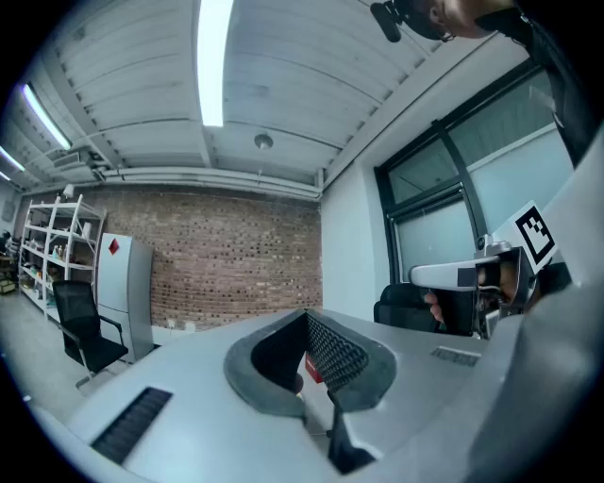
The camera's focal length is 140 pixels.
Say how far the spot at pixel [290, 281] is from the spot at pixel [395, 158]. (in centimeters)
Straight line: 220 centimetres.
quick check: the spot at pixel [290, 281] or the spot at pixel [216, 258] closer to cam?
The spot at pixel [216, 258] is the nearer one.
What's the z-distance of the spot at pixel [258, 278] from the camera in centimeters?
Looks like 193 centimetres.
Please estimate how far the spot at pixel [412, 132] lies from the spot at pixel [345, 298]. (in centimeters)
I'd say 205 centimetres.
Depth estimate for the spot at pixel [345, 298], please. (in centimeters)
166 centimetres, roughly.
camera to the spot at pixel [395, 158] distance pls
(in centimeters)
It's about 144 centimetres away.
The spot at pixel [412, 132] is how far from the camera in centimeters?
106 centimetres.
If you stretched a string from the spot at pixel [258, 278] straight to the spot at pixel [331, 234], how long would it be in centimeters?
Best guess: 126 centimetres.
